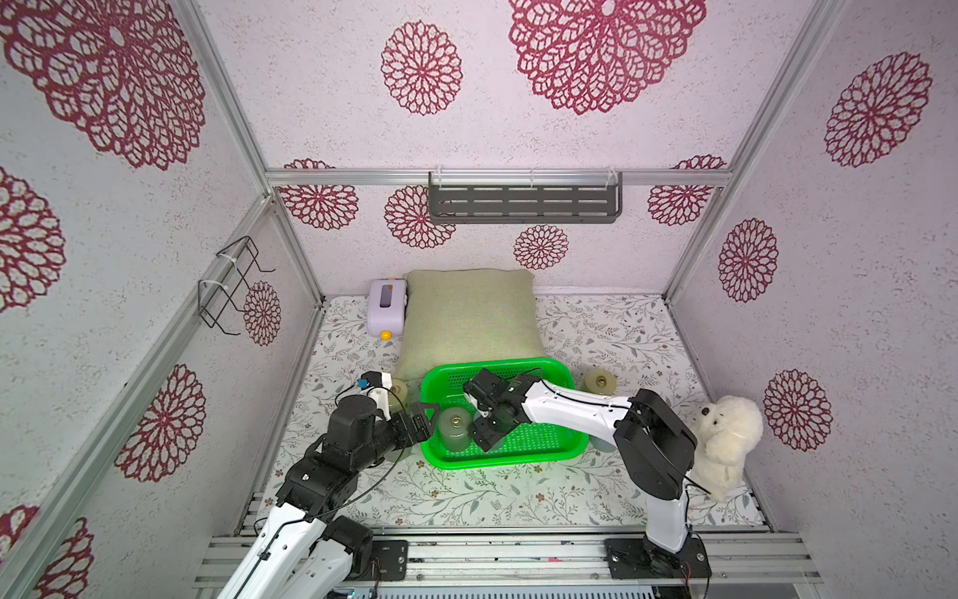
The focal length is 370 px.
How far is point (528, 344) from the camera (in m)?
0.98
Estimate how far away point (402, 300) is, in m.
1.11
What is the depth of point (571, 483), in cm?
85.6
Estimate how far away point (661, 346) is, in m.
1.11
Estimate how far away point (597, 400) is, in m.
0.56
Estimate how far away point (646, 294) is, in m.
1.26
